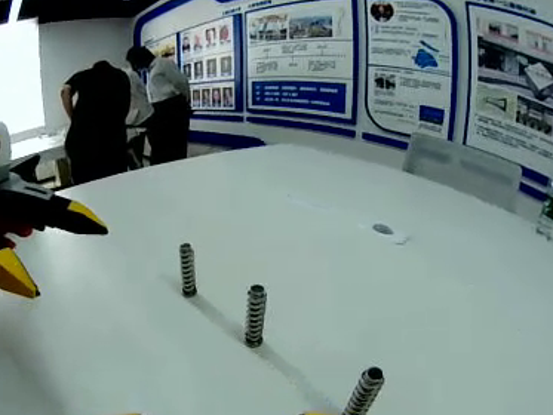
<question>What's the depth of pixel (323,48) in this frame in feet? Roughly is fine. Answer in JSON.</question>
<answer>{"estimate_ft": 8}</answer>
<question>I want to know how far pixel (323,48) is from pixel (171,27). Report lengths in feet. Roughly is fine. Answer in JSON.</question>
<answer>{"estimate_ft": 8}</answer>
<question>From pixel (275,54), how far is pixel (116,400) in feet? Roughly is fine. Answer in JSON.</question>
<answer>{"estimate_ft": 10}</answer>
